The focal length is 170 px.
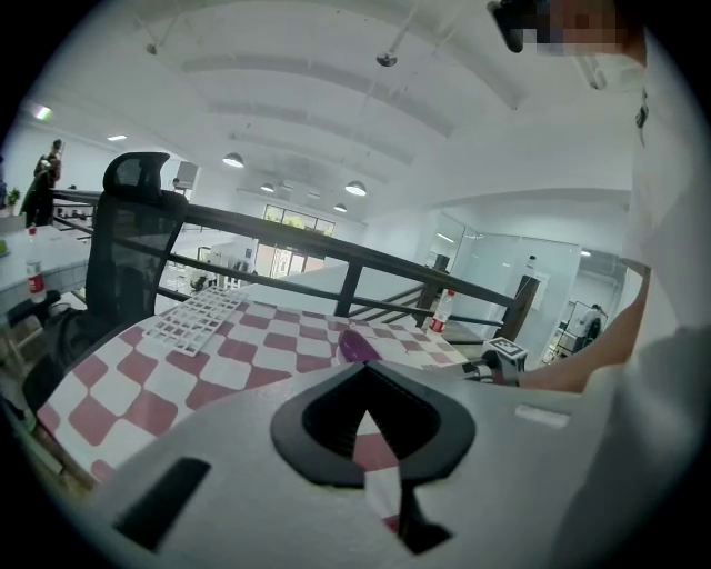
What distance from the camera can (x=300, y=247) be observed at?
0.650 meters

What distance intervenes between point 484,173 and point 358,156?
3.350m

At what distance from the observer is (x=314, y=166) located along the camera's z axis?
4554mm

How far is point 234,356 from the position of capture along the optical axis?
1.029ft

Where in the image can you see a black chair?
(129, 221)

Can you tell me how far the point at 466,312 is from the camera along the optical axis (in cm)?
380.6

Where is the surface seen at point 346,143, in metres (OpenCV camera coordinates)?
(-0.349, -3.560, 3.554)

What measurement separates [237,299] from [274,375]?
0.373 metres

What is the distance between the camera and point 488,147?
1.738 meters

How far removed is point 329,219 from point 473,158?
16.306ft

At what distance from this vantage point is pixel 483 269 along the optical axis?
11.999 ft

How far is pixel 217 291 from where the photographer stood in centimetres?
52.5

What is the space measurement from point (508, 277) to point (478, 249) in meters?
1.168

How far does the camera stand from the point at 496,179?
167.8 centimetres

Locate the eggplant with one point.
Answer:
(357, 347)

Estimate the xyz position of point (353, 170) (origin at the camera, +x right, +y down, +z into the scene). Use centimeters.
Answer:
(-17.9, -341.8, 452.8)

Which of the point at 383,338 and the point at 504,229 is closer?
the point at 383,338

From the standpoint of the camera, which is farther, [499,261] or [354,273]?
[499,261]

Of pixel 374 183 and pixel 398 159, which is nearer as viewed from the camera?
pixel 398 159
